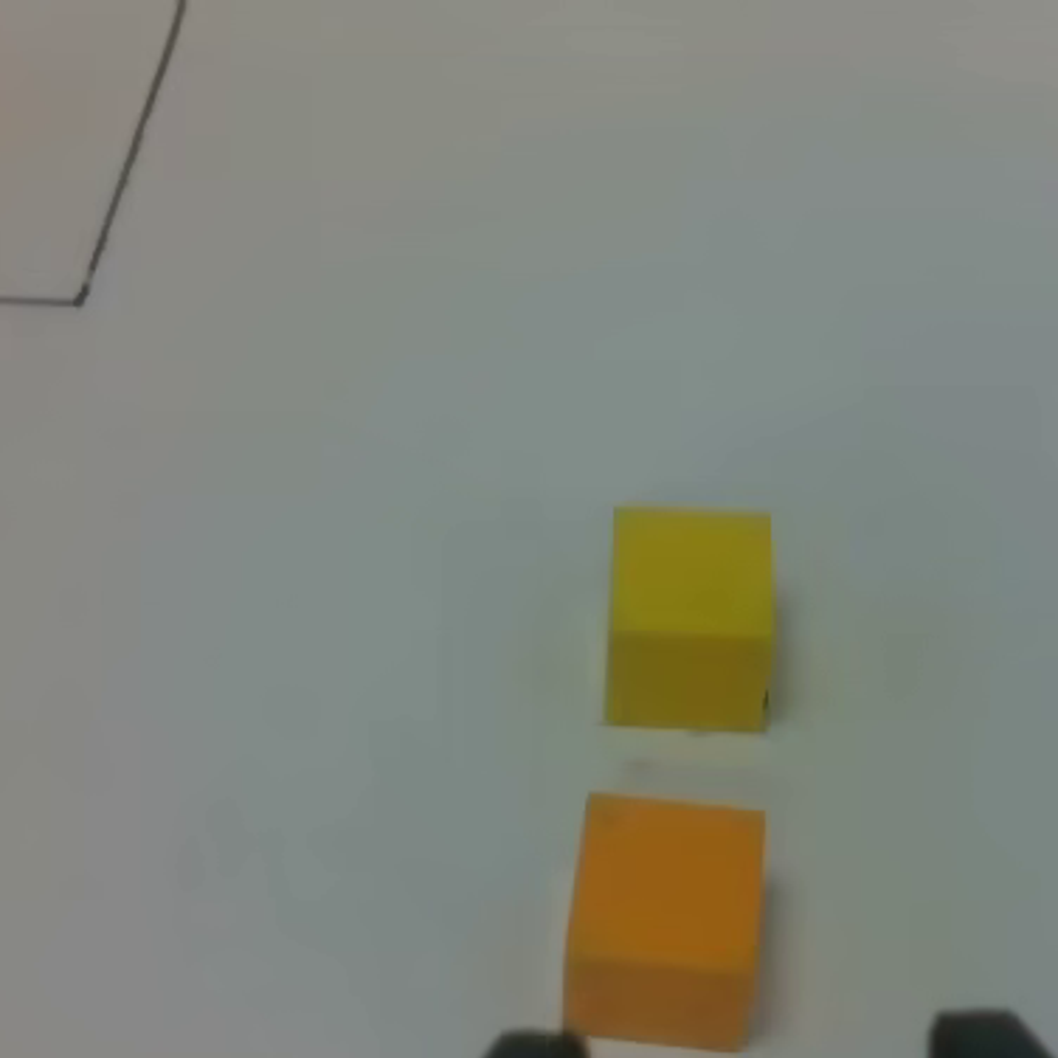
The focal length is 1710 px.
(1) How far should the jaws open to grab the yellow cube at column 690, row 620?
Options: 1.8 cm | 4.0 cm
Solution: 4.0 cm
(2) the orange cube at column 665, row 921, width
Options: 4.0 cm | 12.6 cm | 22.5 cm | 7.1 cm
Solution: 4.0 cm
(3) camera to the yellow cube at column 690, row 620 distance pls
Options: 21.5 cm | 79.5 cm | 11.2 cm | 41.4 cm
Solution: 41.4 cm
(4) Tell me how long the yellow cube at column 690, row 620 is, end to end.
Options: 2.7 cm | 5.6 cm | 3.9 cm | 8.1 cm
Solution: 5.6 cm
